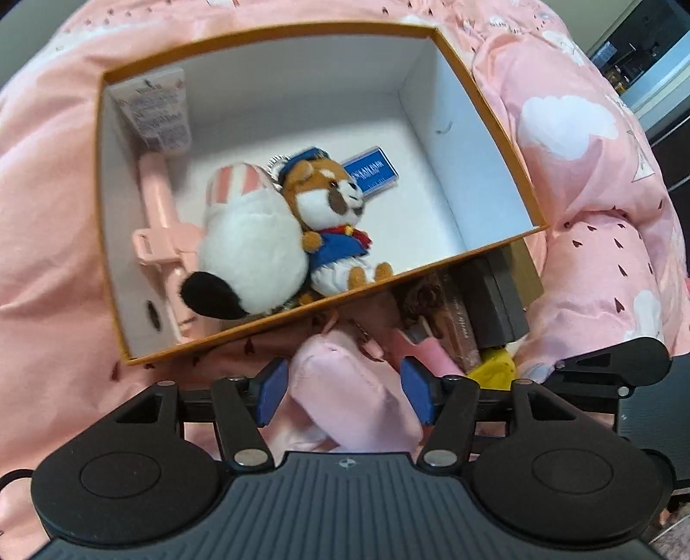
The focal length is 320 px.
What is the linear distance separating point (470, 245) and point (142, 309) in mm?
300

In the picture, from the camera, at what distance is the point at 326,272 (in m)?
0.24

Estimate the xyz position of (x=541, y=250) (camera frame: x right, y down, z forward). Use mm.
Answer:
(231, -41, 326)

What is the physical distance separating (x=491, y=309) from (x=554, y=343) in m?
0.09

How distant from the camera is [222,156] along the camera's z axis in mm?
275

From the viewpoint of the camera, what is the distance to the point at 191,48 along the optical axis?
169mm

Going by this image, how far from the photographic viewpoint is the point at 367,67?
0.878 feet

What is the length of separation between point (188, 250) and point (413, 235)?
206 millimetres

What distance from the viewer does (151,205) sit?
0.23m

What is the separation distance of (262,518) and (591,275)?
0.35 meters

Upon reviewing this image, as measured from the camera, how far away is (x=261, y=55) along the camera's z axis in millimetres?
209

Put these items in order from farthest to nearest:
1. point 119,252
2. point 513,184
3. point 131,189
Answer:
point 513,184 → point 131,189 → point 119,252

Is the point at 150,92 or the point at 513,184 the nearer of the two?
the point at 150,92

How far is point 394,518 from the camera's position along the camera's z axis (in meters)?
0.04

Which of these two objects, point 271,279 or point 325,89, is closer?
point 271,279

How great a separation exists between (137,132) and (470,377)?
0.36m

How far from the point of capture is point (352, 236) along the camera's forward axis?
0.25 metres

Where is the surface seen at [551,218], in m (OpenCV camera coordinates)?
(0.262, -0.086, 0.339)

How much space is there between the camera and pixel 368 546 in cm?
3.7

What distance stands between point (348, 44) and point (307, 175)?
136 millimetres

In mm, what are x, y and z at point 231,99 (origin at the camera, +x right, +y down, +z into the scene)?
(-108, -176, 251)

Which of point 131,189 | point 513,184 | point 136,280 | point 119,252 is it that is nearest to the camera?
point 119,252

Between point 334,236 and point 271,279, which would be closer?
point 271,279
